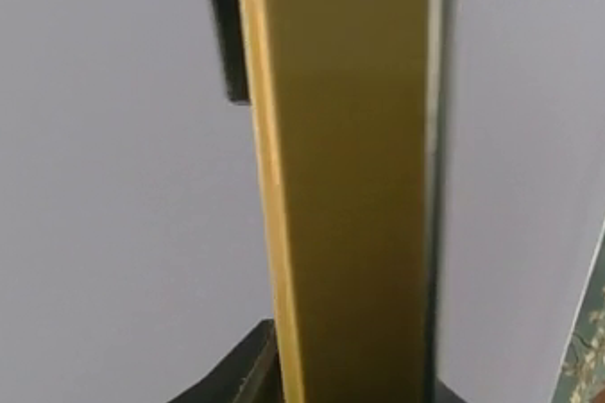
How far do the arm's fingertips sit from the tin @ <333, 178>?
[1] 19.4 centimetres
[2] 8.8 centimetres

2

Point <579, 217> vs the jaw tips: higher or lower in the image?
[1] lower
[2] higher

2

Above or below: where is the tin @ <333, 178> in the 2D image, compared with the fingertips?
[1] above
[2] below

1

